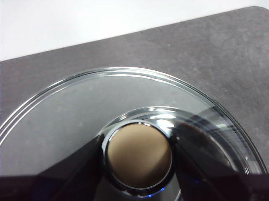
(1) Say the depth of pixel <63, 20>. (Unit: centimetres) Return JSON.
Solution: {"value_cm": 61.5}
(2) Would you say pixel <130, 61> sits under 30cm away from the camera? Return JSON.
Solution: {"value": false}
(3) In terms of depth, which comes first from the camera: pixel <65, 28> or pixel <223, 24>? Return JSON.
Solution: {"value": "pixel <65, 28>"}
(4) Report the depth value at pixel <169, 64>. (Unit: centimetres) Return JSON.
Solution: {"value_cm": 61.3}
